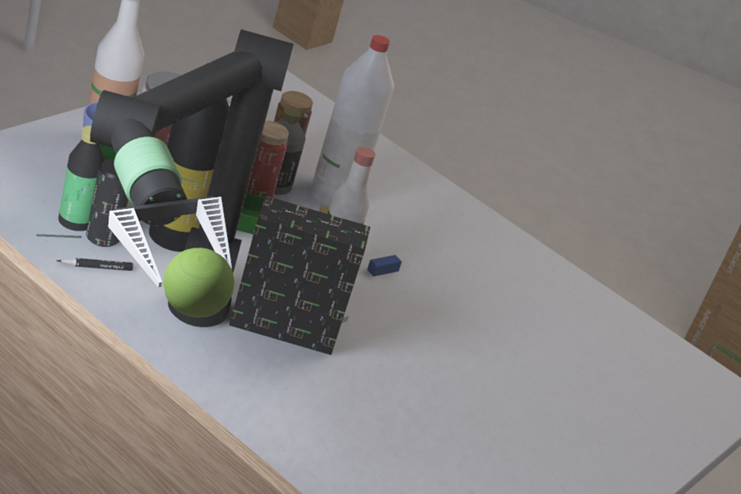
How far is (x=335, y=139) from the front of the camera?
2.45m

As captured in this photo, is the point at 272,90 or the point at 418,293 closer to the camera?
the point at 272,90

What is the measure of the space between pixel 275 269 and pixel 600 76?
3.04 metres

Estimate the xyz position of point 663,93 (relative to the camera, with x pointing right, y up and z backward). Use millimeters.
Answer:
(1003, 527, -4963)

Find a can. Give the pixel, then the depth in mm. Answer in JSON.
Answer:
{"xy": [103, 203], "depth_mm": 2197}

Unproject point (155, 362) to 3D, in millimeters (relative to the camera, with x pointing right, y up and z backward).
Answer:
(-305, -164, -2058)

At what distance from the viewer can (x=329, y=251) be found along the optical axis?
2.08 m

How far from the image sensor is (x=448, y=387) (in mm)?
2187

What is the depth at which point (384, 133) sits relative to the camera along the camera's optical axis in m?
4.22

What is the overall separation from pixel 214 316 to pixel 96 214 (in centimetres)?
25.3

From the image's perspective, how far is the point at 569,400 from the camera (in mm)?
2241

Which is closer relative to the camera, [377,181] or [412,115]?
[377,181]

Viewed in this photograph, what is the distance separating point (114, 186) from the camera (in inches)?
85.78

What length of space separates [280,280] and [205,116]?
0.892ft

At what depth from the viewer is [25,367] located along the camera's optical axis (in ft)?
6.20

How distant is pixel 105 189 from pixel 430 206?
656mm

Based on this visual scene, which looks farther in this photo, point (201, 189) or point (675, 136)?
point (675, 136)

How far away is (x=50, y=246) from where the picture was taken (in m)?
2.21

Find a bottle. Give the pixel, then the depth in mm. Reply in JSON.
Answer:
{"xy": [354, 118], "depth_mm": 2413}
